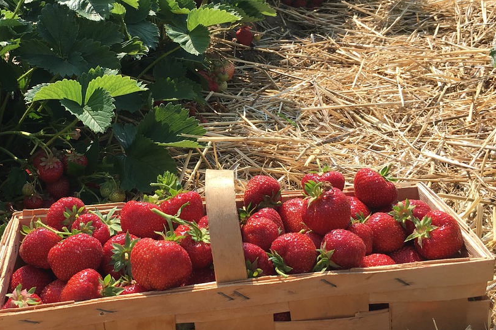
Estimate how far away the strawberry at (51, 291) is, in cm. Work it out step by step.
Opposite edges: (42, 302), (66, 281)
Real span ≈ 2.6 cm
Apparent span = sqrt((66 - 42)^2 + (302 - 281)^2) = 32 px
Focal length ≈ 690 px
Depth = focal length * real span / apparent span = 690 * 2.6 / 32 = 56.1 cm
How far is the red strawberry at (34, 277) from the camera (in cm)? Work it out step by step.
Opposite edges: (12, 275), (53, 279)
Real span ≈ 3.5 cm
Apparent span = sqrt((53 - 12)^2 + (279 - 275)^2) = 41 px
Depth = focal length * real span / apparent span = 690 * 3.5 / 41 = 58.9 cm
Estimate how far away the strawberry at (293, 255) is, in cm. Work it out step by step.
Opposite edges: (270, 252), (317, 252)
Real span ≈ 3.7 cm
Apparent span = 317 - 270 = 47 px
Depth = focal length * real span / apparent span = 690 * 3.7 / 47 = 54.3 cm
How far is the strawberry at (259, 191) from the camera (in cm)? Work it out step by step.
Opposite edges: (244, 191), (280, 191)
Real span ≈ 3.3 cm
Apparent span = 280 - 244 = 36 px
Depth = focal length * real span / apparent span = 690 * 3.3 / 36 = 63.2 cm
